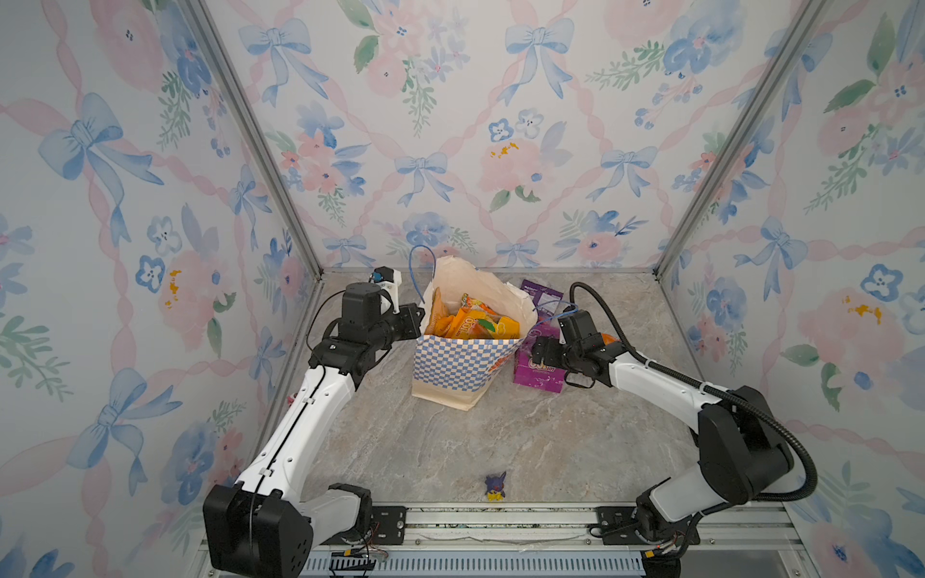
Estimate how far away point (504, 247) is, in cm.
120.0
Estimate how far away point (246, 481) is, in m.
0.408
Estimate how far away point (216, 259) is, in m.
0.778
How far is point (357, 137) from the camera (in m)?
0.921
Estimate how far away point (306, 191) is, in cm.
103.4
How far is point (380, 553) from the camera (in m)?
0.712
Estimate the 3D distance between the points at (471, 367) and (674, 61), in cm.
81.0
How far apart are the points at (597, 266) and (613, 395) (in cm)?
50.6
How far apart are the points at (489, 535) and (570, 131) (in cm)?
96.3
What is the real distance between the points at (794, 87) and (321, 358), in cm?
108.9
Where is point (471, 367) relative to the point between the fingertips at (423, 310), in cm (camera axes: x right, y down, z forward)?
10.6, 12.4, 0.2
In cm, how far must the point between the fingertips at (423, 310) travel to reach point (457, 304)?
24.2
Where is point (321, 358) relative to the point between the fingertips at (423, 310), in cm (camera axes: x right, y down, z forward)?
-12.1, 6.9, -25.3
